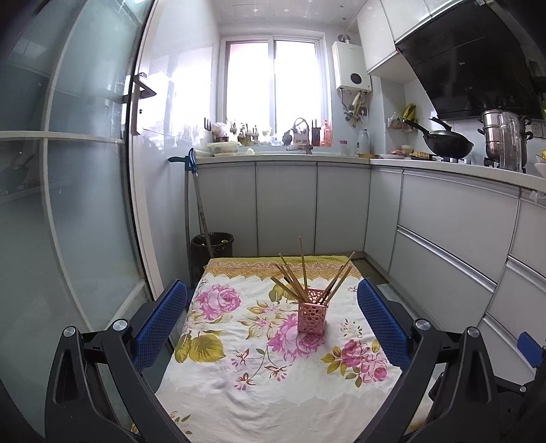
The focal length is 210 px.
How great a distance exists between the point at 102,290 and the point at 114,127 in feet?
1.17

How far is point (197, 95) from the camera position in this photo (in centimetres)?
120.6

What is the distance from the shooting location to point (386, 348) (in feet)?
0.23

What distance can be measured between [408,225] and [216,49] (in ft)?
7.50

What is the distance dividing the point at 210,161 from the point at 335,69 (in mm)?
1471

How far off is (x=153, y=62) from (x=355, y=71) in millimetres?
1697

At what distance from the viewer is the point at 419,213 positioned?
33.70 inches

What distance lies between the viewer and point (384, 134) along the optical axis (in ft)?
4.87

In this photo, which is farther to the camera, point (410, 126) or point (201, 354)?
point (410, 126)

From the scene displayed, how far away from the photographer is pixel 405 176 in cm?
95.0

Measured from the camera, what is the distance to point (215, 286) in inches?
26.91

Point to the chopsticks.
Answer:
[304,275]

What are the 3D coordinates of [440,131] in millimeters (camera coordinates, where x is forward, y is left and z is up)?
(786, -902, 495)

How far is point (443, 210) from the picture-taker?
2.237 ft

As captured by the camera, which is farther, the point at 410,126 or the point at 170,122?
the point at 410,126

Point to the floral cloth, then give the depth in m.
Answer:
[273, 358], 0.407 m

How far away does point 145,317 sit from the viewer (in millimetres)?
73

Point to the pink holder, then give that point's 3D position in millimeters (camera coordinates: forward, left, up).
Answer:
(311, 315), at (470, -94, -225)

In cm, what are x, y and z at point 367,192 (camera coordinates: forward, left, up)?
(138.3, -67.0, 21.4)

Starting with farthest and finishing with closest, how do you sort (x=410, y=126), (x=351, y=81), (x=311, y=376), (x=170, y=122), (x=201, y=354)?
(x=351, y=81), (x=410, y=126), (x=170, y=122), (x=201, y=354), (x=311, y=376)
